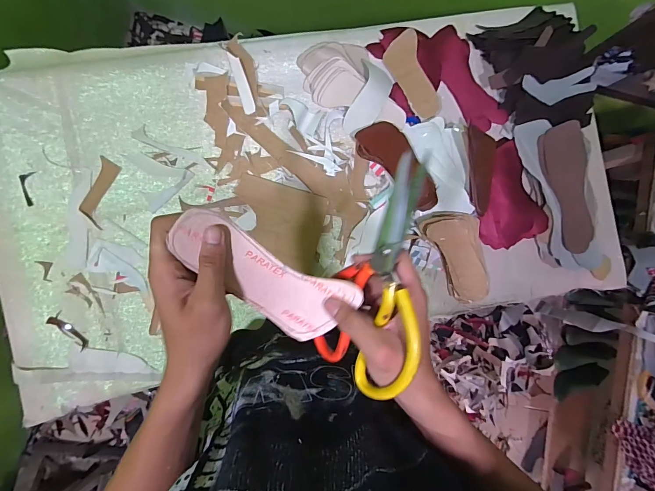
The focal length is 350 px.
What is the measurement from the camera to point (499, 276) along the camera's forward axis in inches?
29.06

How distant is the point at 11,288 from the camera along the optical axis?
610 millimetres

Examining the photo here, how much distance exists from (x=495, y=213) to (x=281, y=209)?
427mm

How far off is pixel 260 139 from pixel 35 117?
0.396 m

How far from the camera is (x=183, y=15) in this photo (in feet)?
4.397

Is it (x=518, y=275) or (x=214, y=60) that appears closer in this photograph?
(x=214, y=60)

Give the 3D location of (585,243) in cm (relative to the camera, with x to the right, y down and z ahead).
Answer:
(51.6, -0.5, 69.6)

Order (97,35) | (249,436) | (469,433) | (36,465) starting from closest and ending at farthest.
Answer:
(249,436) → (469,433) → (36,465) → (97,35)

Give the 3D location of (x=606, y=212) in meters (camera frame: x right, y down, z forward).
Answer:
(0.580, -0.068, 0.722)

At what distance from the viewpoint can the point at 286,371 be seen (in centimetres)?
38.5

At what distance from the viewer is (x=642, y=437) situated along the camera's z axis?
85.9 cm

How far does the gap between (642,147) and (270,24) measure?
50.76 inches

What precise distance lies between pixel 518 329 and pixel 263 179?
1393 millimetres

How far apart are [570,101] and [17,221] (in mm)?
1043

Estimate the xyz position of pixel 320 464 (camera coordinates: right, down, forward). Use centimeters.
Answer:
(-0.6, 17.2, 27.4)

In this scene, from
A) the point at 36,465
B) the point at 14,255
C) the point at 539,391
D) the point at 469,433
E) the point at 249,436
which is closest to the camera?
the point at 249,436

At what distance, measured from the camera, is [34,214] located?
0.616 metres

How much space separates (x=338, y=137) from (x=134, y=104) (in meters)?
0.382

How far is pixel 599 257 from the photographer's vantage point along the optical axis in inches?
27.26

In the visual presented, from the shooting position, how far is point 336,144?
686 mm

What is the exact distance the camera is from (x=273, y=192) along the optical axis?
667 millimetres

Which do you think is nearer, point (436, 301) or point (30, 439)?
point (436, 301)

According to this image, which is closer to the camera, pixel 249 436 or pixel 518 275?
pixel 249 436
